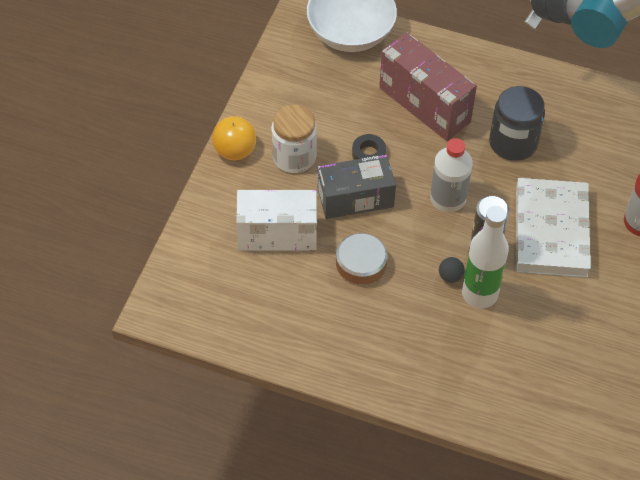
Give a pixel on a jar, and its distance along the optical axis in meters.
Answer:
[294, 139], 2.374 meters

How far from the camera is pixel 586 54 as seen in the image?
3.422m

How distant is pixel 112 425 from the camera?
2.864 metres

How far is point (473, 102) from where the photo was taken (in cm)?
247.1

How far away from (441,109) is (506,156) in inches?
5.58

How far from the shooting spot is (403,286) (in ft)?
7.647

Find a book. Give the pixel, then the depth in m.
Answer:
(552, 227), 2.366 m

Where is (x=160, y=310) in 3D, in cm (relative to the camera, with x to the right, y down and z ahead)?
(-26.0, 11.5, 230.0)

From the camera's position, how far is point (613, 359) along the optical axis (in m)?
2.260

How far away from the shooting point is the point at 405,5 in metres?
3.504

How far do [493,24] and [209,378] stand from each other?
1.184m

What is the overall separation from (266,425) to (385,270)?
65.7 centimetres

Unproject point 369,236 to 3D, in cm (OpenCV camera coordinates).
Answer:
(8.2, -0.6, 234.3)

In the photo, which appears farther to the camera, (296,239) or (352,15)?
(352,15)

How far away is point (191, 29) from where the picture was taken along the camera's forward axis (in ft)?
11.327

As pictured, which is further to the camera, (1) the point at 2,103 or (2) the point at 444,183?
(1) the point at 2,103

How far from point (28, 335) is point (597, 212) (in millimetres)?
1252

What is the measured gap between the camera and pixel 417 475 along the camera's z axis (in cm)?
281.1

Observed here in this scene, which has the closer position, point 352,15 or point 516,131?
point 516,131
